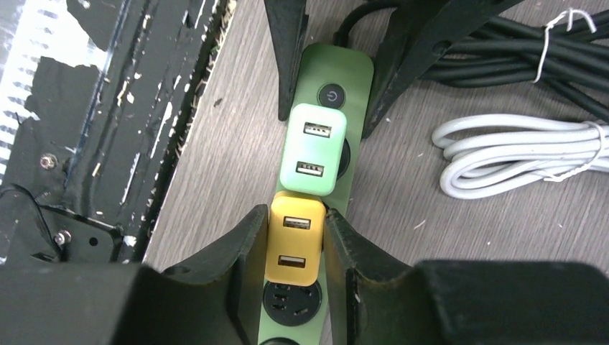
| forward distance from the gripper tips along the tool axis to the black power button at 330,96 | 7.3 centimeters. |
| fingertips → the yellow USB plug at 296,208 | 0.9 centimeters. |
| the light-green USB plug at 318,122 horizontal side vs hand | Right. |
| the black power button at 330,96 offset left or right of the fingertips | 2.1 centimeters right. |
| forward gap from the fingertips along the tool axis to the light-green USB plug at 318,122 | 2.7 centimeters. |
